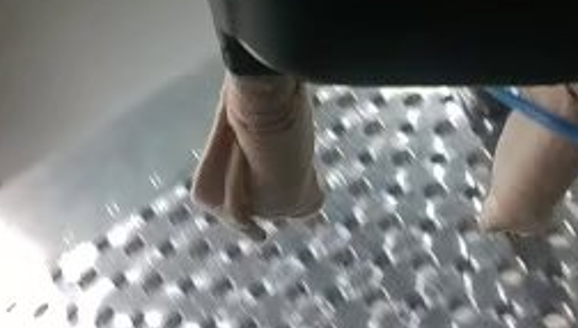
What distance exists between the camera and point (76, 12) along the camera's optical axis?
5.400 feet

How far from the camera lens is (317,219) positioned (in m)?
0.252

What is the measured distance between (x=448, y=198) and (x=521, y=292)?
0.043 meters

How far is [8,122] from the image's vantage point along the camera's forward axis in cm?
148.0

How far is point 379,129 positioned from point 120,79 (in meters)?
1.260

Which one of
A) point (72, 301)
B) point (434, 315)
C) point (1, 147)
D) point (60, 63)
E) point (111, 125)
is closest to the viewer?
point (434, 315)

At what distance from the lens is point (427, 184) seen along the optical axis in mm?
245

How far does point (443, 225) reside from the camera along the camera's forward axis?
233 millimetres

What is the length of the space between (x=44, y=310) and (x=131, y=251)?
37 mm

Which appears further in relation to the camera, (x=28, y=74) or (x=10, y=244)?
(x=28, y=74)

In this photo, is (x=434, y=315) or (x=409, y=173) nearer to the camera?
(x=434, y=315)

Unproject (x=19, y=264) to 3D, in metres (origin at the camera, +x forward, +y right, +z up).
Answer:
(0.288, -0.104, -0.039)

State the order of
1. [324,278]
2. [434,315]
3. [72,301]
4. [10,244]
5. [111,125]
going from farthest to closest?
[111,125] → [10,244] → [72,301] → [324,278] → [434,315]

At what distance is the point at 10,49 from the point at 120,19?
262 millimetres

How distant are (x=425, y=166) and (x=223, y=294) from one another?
3.33 inches

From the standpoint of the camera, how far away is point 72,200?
0.300 metres

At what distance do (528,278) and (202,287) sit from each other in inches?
4.42

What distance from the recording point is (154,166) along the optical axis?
29.6cm

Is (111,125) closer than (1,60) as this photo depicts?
Yes

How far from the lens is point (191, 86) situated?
12.55 inches

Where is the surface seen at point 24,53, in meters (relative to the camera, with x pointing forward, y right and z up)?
(1.605, -0.575, 0.242)

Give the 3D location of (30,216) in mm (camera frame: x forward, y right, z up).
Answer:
(302, -105, -22)

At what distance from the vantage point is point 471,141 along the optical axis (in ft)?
0.818
